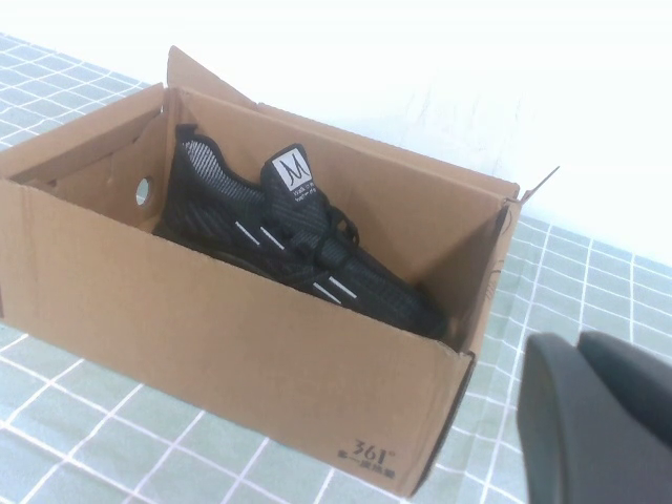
I want the one farther from the camera, pixel <534, 411> or pixel <77, 479>.
A: pixel <534, 411>
B: pixel <77, 479>
-> B
What distance separates pixel <182, 478> from the camera?
A: 112 centimeters
B: 188 centimeters
C: 66 centimeters
D: 39 centimeters
-> D
Report the depth value at pixel <652, 139>.
A: 33 centimeters
B: 66 centimeters
C: 16 centimeters
-> B
